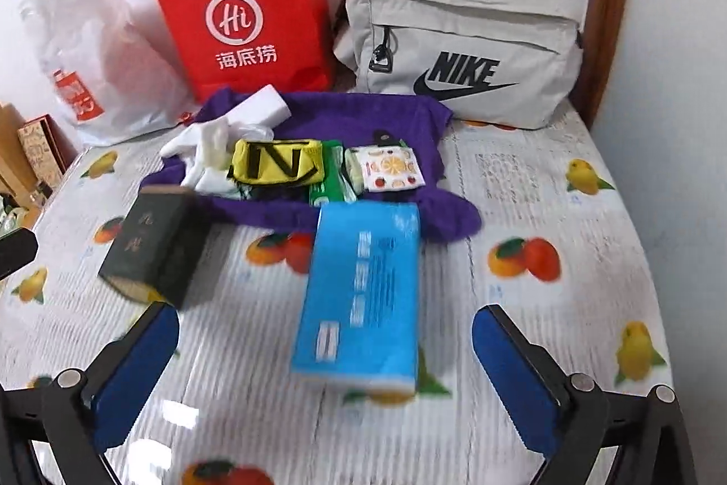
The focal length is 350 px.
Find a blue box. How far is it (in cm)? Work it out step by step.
Position in the image: (359, 291)
Edge pixels: (305, 292), (418, 300)
Span in the image = √((418 - 305)² + (300 - 292)²) = 113 px
True span ≈ 8.5 cm
Depth = focal length × true span / span in the image = 350 × 8.5 / 113 = 26.3 cm
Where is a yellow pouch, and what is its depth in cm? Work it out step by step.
Position in the image: (277, 161)
Edge pixels: (230, 163), (323, 162)
Span in the image = √((323 - 230)² + (163 - 162)²) = 93 px
True span ≈ 10.5 cm
Depth = focal length × true span / span in the image = 350 × 10.5 / 93 = 39.5 cm
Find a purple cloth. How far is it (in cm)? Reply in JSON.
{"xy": [409, 122], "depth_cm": 44.0}
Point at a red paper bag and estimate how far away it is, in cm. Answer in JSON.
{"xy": [246, 14], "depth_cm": 41.9}
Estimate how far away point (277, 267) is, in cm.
34.2
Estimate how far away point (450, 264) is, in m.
0.316
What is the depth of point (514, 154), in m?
0.401
